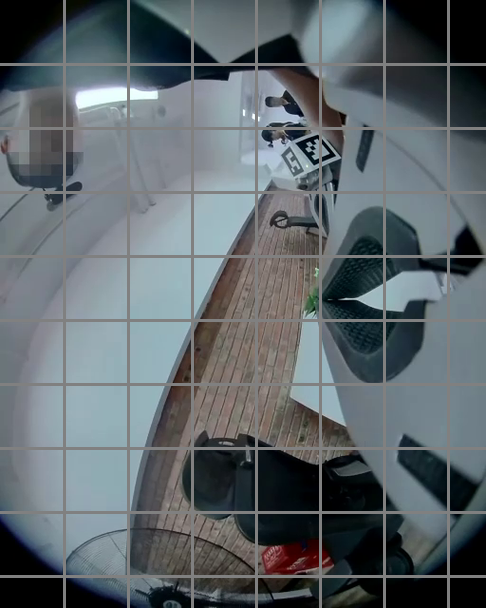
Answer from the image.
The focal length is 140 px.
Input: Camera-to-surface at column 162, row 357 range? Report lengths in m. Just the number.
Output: 0.704
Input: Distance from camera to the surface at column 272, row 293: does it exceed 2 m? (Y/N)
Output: N.
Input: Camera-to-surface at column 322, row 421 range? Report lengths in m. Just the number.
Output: 0.662
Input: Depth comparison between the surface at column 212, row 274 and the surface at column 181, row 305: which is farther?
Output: surface at column 212, row 274
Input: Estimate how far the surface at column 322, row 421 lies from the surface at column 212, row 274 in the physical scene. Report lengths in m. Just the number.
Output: 1.217
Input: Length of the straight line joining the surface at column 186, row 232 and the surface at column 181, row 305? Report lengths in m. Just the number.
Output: 0.795
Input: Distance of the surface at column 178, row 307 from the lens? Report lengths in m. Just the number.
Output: 0.858
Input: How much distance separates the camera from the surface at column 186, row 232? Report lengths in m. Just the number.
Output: 1.239
